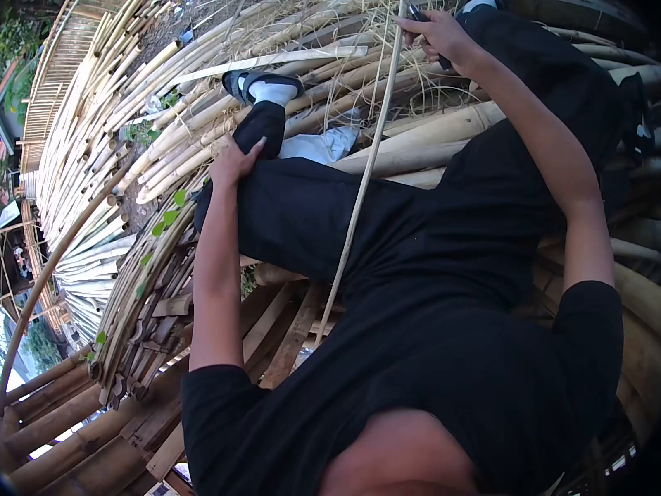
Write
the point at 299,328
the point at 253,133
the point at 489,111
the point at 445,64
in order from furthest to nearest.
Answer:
the point at 299,328 > the point at 253,133 > the point at 489,111 > the point at 445,64

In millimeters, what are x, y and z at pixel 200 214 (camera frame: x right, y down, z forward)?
(-249, -62, 437)

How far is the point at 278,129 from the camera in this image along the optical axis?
55.9cm

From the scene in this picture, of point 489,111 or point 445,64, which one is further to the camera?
point 489,111

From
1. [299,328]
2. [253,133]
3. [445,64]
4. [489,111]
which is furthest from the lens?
[299,328]

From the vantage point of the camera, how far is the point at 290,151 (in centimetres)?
66.9

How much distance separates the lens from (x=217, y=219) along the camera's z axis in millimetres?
379

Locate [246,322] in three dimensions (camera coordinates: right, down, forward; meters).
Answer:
(-0.234, 0.212, 0.668)

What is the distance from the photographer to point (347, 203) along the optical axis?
0.423 metres

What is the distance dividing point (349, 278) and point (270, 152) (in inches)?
12.85

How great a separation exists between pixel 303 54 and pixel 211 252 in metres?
0.627

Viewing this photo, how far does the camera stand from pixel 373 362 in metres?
0.193

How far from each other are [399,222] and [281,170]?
23.6 cm

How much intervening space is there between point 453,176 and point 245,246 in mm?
379

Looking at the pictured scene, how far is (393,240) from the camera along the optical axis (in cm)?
37.6

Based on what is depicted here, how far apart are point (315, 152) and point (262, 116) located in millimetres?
177

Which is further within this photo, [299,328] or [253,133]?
[299,328]

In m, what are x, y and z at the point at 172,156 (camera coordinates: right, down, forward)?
(-0.724, -0.420, 0.948)

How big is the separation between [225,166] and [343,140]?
0.347m

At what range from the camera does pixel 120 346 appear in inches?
13.30

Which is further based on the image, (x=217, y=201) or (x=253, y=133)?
(x=253, y=133)

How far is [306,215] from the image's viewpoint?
0.430 m

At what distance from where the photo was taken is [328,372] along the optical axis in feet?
0.658
